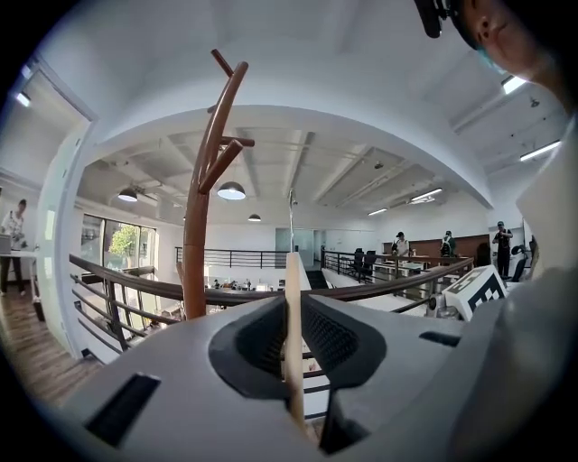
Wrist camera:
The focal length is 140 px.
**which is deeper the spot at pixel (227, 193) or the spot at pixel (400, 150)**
the spot at pixel (227, 193)

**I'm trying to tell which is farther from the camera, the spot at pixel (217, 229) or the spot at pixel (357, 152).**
the spot at pixel (217, 229)

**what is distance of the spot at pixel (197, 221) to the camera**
0.17 m

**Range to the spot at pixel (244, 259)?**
5.69 m

